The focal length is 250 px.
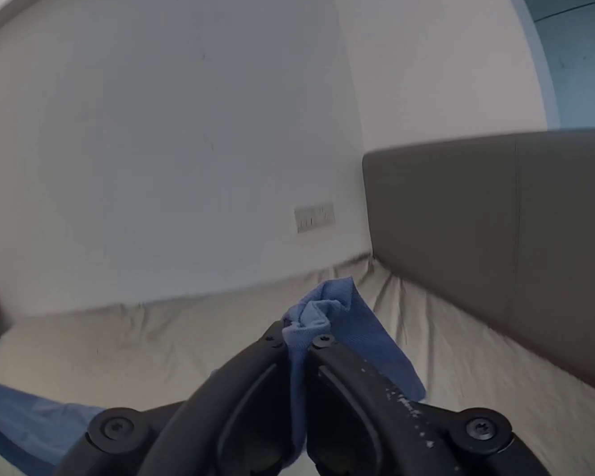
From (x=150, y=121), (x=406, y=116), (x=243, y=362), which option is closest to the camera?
(x=243, y=362)

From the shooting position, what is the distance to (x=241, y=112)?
0.960m

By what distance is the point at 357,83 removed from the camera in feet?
3.275

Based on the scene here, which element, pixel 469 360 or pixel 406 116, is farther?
pixel 406 116

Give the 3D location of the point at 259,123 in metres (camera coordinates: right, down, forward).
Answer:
(-0.161, -0.477, 0.989)

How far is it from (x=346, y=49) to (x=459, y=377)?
134.6 centimetres

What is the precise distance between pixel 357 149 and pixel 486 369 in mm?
1006

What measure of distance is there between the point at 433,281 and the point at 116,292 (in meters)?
1.331

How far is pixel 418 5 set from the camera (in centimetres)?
49.9

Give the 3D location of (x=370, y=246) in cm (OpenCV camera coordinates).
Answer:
(36.1, 4.8, 123.7)

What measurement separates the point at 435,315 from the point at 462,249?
0.221 m

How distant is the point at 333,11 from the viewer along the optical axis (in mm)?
923

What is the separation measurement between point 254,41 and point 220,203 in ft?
2.460

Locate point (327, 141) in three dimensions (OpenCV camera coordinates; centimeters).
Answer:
(13.6, -42.8, 107.3)

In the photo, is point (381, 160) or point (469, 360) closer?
point (469, 360)

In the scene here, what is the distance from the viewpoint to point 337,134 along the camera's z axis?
107.6 centimetres

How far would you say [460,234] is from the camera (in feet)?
1.975

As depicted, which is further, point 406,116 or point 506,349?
point 406,116

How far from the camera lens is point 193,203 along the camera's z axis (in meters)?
1.001

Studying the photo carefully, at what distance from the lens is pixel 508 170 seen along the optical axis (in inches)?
15.86

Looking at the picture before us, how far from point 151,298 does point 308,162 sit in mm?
955

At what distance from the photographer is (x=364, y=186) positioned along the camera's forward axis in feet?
3.657

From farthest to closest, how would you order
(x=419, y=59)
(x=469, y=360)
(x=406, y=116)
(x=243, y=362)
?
1. (x=406, y=116)
2. (x=419, y=59)
3. (x=469, y=360)
4. (x=243, y=362)
